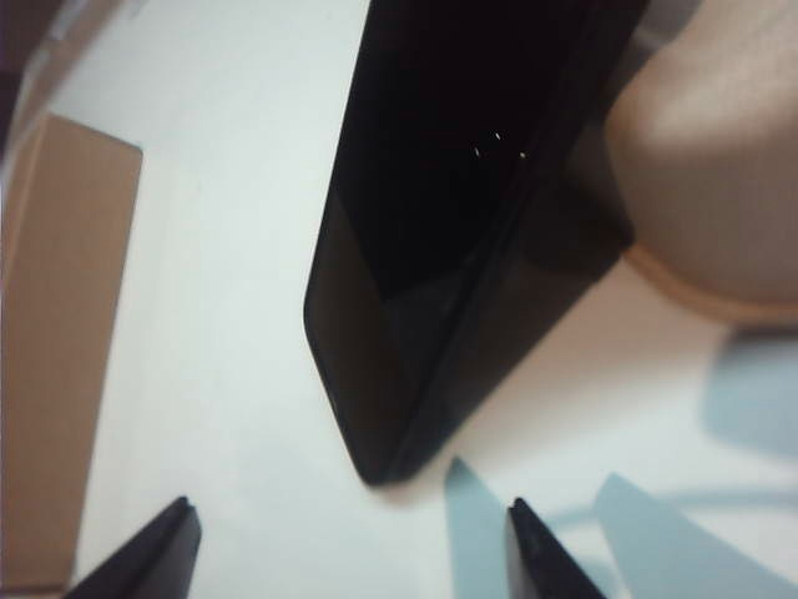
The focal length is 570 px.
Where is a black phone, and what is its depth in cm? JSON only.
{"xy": [475, 94], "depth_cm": 11.7}
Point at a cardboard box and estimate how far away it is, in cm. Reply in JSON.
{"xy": [67, 212], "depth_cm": 38.2}
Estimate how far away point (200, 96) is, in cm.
37.8
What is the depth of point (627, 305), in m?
0.14
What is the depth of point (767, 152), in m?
0.09
